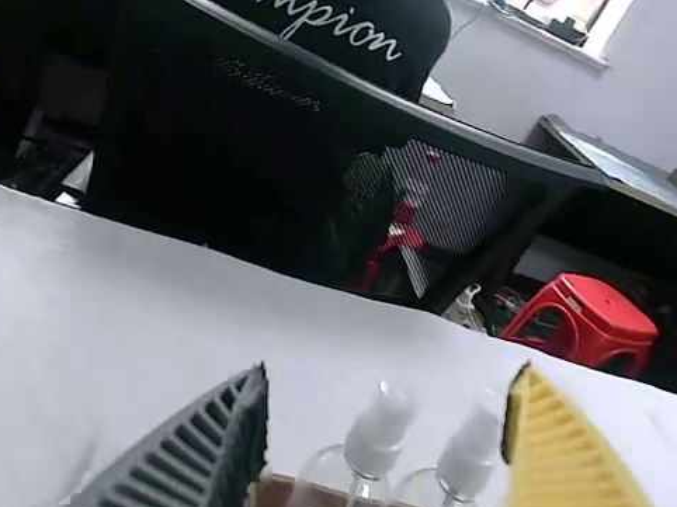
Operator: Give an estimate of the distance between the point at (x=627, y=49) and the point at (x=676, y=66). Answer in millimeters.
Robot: Roughly 200 millimeters.
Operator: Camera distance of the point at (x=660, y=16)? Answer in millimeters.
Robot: I'd estimate 2301 millimeters.
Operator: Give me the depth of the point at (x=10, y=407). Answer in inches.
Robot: That's 13.2 inches.
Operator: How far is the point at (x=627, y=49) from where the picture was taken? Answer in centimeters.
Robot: Its depth is about 235.6 centimeters.
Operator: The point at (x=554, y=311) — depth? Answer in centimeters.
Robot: Roughly 173.0 centimeters.
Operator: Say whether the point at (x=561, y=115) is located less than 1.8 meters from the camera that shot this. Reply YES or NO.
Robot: NO
